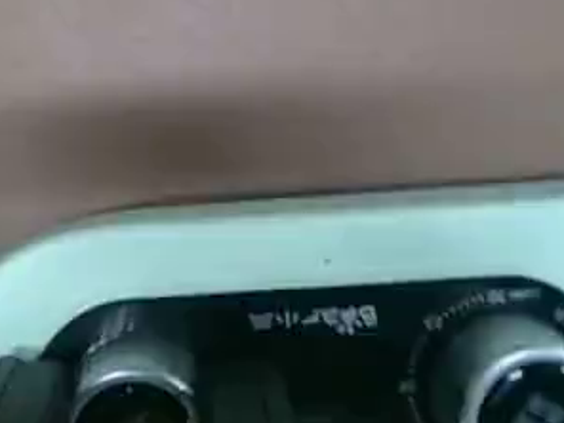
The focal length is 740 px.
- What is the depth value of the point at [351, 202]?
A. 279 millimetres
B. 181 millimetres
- B
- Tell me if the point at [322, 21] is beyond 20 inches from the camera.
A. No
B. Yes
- A
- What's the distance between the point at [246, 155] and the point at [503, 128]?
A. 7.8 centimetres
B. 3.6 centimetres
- A
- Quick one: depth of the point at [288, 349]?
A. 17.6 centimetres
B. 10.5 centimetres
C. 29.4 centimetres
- A
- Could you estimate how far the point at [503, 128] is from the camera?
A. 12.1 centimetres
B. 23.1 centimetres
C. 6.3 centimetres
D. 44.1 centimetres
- B
